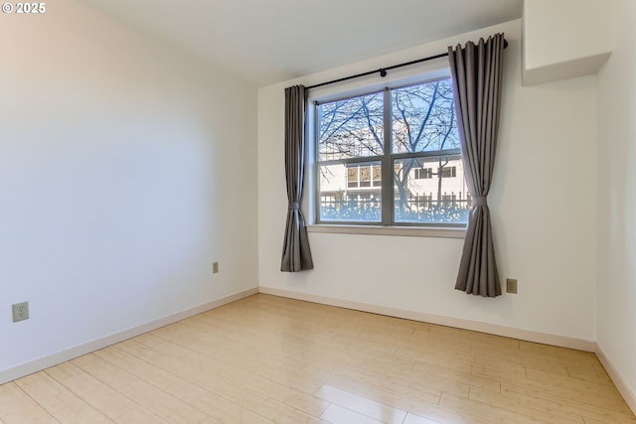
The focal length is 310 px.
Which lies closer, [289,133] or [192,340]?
[192,340]

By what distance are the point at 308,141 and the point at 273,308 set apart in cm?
183

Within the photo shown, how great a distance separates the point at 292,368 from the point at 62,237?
1.78m

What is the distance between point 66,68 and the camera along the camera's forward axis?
2.12m

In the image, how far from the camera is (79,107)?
7.16 ft

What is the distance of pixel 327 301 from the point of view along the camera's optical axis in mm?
3312

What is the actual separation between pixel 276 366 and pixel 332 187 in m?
1.97

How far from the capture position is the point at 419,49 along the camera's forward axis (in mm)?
2781

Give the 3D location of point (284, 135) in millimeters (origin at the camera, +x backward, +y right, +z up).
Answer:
(-3504, -377, 866)

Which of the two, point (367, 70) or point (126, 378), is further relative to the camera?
point (367, 70)

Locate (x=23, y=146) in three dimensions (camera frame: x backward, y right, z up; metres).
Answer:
(-1.91, -1.82, 0.41)

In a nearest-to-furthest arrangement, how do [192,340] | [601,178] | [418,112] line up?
[601,178], [192,340], [418,112]

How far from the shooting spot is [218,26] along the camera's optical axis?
248 cm

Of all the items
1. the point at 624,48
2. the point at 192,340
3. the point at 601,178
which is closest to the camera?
the point at 624,48

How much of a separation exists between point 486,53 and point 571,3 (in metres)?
0.55

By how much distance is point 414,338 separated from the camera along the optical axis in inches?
96.3

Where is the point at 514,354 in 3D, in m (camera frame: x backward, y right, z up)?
(-2.15, 1.36, -0.99)

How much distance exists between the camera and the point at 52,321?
6.73 ft

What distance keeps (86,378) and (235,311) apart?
1361mm

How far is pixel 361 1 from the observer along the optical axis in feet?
7.18

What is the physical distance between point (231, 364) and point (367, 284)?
1.51m

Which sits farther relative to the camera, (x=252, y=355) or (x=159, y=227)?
(x=159, y=227)

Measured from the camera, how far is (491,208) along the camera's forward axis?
249cm
